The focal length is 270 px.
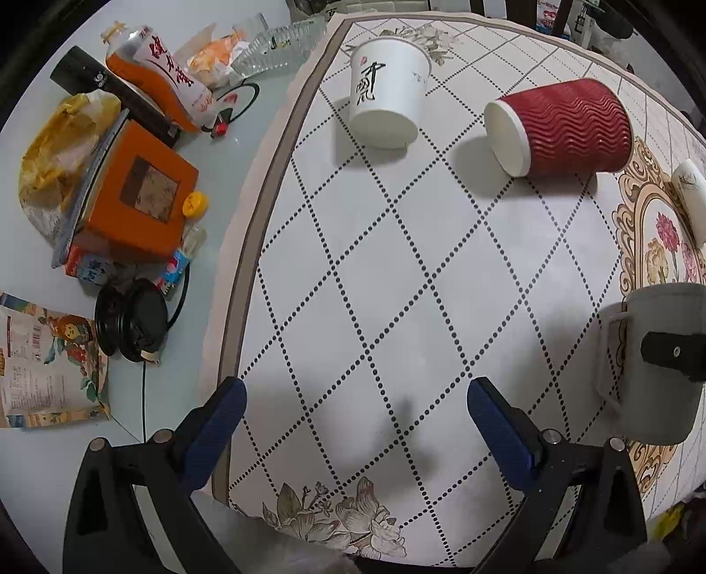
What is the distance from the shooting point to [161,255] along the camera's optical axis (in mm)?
217

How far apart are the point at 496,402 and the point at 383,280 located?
114 mm

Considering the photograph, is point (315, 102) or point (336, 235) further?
point (315, 102)

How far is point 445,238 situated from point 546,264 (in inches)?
3.07

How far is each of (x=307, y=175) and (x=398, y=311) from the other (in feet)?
0.449

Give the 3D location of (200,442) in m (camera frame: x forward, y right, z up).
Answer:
(0.067, -0.049, -0.046)

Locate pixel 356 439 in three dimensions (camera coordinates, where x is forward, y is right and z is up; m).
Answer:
(0.168, 0.001, -0.096)

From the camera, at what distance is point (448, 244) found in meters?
0.177

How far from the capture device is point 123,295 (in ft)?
0.786

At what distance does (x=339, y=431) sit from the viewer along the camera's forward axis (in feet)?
0.563

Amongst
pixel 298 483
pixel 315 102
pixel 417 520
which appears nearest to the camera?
pixel 417 520

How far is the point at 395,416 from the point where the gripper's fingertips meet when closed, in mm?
61

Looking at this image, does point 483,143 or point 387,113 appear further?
point 483,143

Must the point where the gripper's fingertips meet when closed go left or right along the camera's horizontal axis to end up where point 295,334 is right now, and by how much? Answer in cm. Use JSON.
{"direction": "left", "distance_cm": 4.3}

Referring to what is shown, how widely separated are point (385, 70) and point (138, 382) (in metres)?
0.393

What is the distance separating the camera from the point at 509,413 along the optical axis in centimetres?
7.9

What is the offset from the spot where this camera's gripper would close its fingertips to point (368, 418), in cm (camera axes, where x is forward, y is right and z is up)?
(3.9, 0.9, -4.5)

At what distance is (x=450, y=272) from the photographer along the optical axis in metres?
0.173

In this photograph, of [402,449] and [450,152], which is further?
[450,152]

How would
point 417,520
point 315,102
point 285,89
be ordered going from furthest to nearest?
point 285,89 → point 315,102 → point 417,520

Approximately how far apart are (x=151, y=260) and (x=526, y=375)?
13.85 inches

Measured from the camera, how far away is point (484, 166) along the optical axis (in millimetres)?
179

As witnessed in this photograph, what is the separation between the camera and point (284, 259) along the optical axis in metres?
0.202

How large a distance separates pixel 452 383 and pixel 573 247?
0.454ft

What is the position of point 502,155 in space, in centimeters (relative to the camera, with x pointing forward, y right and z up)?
(16.6, 11.4, 11.1)

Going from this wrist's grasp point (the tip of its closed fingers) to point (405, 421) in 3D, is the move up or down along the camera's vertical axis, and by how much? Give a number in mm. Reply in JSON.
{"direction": "down", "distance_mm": 45}

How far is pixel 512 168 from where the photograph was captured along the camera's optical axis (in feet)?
0.520
